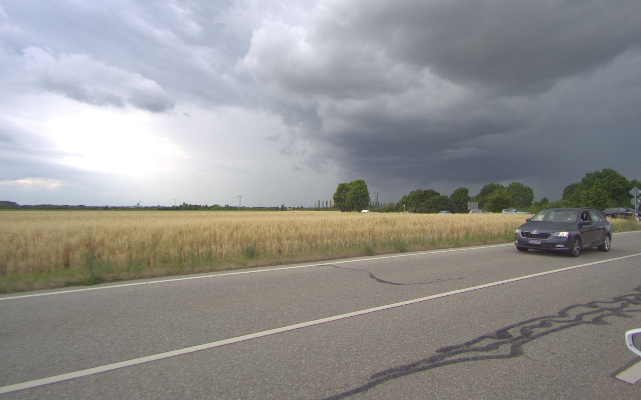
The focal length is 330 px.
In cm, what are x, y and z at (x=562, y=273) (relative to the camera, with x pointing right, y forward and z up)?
(512, 703, -147)

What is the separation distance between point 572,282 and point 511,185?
81969 mm

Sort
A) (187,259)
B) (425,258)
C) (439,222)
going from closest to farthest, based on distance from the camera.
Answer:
(187,259) < (425,258) < (439,222)

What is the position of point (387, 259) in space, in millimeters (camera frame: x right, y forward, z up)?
(1667, 8565, -1441)

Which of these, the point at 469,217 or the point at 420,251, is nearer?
the point at 420,251

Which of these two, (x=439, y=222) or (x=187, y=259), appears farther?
(x=439, y=222)

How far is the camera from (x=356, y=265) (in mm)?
7940

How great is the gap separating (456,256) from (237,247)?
6180 mm

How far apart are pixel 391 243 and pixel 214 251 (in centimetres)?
563

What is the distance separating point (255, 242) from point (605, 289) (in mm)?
7724

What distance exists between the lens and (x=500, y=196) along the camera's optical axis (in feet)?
239

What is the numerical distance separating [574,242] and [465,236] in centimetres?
380

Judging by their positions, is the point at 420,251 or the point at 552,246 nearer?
the point at 420,251

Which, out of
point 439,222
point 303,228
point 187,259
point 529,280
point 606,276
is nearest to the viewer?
point 529,280

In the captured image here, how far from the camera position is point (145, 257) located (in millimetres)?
8134

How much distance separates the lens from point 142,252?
7955 mm

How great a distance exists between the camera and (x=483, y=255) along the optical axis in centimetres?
944

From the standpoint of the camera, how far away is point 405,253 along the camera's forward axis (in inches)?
390

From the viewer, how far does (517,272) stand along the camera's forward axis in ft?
23.6

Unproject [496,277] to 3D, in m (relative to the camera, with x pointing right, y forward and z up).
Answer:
(3.45, 6.54, -1.45)

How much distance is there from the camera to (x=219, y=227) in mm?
10064

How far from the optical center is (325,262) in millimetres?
8313

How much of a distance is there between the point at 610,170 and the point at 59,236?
9067 cm
